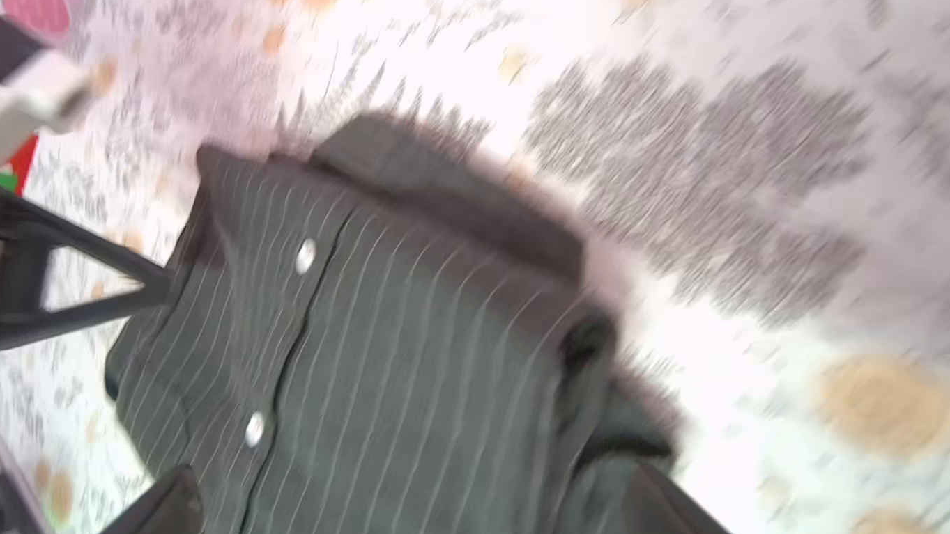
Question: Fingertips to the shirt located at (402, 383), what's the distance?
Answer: ~0.113 meters

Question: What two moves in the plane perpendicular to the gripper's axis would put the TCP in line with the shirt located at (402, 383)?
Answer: 0.002 meters left and 0.064 meters down

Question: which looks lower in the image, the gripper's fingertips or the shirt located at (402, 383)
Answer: the gripper's fingertips

